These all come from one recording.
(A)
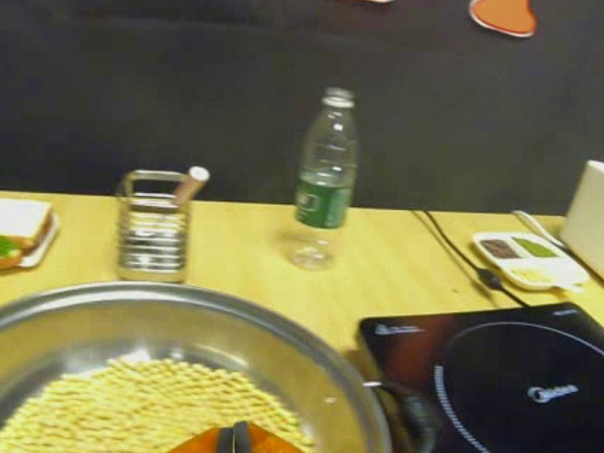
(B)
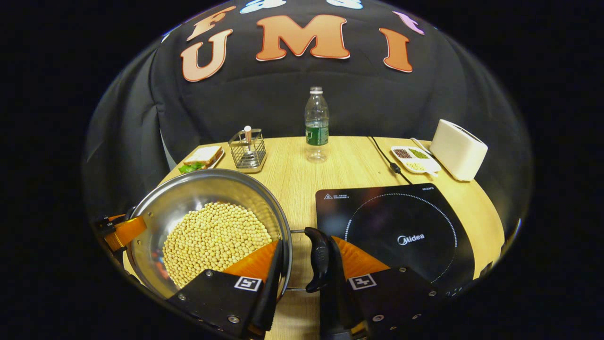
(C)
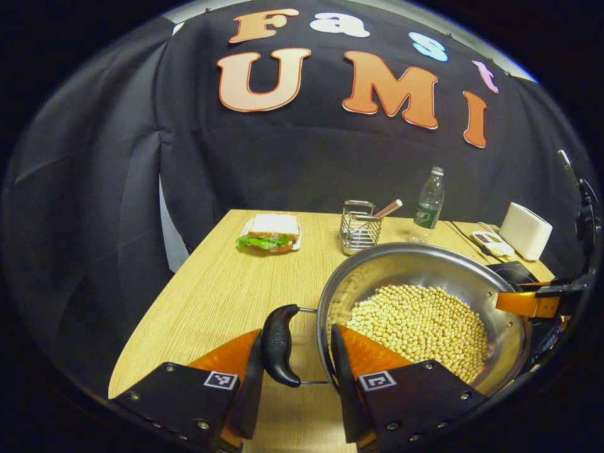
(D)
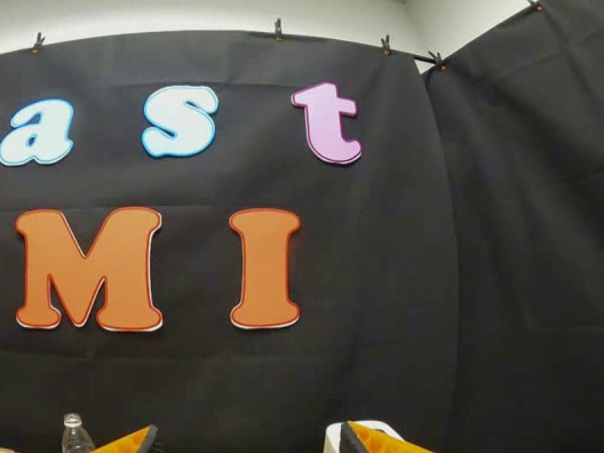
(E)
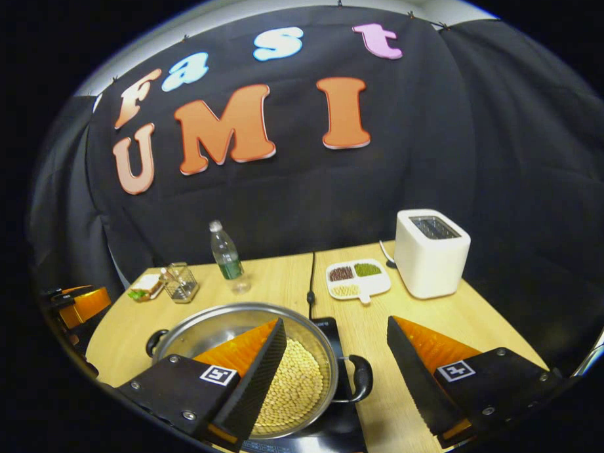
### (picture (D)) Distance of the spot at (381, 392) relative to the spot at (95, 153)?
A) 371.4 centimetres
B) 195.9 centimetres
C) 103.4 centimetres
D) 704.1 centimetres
C

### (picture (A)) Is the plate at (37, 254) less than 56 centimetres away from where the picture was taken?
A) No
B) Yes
B

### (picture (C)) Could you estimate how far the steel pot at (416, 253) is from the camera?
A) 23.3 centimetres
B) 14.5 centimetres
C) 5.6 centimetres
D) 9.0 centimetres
A

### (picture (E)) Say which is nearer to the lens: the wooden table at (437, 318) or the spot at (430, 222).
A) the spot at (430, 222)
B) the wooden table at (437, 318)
B

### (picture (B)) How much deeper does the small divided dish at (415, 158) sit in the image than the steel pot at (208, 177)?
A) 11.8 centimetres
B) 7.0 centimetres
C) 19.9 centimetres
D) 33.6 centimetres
C

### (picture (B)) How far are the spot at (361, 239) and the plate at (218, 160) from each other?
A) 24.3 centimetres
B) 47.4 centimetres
B

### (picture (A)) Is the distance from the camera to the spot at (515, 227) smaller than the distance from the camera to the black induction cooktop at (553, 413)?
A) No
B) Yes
A

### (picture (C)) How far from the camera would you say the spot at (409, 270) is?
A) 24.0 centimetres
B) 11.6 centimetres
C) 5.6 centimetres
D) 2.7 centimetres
A

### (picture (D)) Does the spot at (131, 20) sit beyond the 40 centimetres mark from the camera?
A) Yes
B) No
A

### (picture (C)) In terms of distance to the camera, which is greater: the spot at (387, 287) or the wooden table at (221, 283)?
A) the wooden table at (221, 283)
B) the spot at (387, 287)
A

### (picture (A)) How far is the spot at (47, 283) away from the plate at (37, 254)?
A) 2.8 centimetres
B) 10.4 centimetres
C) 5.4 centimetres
C

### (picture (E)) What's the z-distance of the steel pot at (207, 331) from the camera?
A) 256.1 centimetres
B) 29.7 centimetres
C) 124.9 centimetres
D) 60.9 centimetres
B

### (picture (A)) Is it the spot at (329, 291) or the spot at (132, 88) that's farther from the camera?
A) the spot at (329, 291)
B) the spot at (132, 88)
B

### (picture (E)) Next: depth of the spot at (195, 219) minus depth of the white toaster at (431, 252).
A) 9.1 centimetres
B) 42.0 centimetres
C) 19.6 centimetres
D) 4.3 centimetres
B

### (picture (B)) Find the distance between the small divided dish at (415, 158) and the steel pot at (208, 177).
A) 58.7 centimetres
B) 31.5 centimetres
A

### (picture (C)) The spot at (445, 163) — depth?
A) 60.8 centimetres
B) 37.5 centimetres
A

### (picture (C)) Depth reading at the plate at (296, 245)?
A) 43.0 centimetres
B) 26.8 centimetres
A

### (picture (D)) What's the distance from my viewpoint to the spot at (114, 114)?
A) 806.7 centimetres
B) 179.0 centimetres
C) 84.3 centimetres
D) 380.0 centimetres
C

